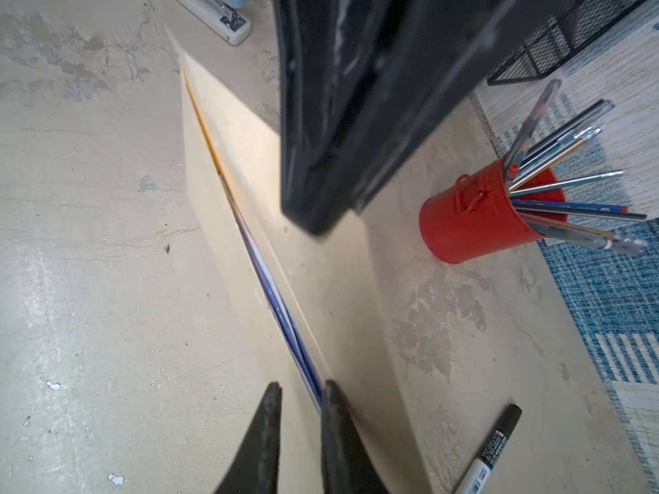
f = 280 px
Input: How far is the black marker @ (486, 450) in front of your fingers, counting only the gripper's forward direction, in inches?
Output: 4.9 in in the pointing direction.
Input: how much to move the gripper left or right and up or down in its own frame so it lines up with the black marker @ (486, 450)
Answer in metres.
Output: To line the gripper up with the black marker @ (486, 450) in its own frame, it should move 0.207 m to the right and 0.247 m down.
